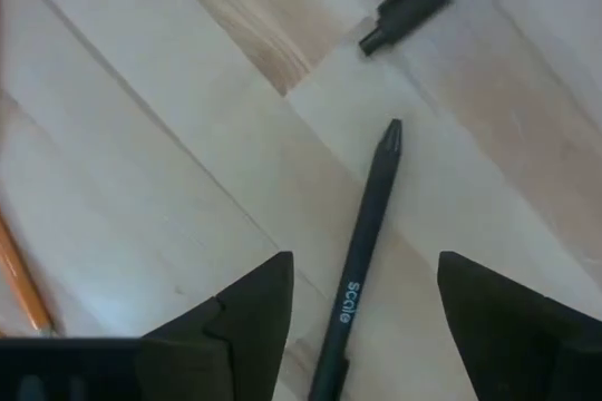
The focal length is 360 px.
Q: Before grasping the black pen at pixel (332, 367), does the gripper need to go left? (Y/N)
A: Y.
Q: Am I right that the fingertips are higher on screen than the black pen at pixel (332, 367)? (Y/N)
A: Y.
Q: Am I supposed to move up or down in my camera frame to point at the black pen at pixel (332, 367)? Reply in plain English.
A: In image space, the end effector points at the black pen at pixel (332, 367) after moving down.
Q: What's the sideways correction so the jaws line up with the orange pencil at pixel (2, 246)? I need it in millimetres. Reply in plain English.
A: With respect to the gripper tips, the lateral displacement of the orange pencil at pixel (2, 246) is 163mm to the left.
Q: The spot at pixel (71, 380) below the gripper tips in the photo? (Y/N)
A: Y.
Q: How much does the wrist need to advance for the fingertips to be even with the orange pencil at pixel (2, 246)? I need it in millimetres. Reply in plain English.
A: Along the tool axis, the orange pencil at pixel (2, 246) sits beyond the tool tip by 51mm.
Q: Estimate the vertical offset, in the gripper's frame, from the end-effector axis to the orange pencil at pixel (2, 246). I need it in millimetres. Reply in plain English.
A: In the end effector's frame, the vertical correction needed to align with the orange pencil at pixel (2, 246) is 21mm down.
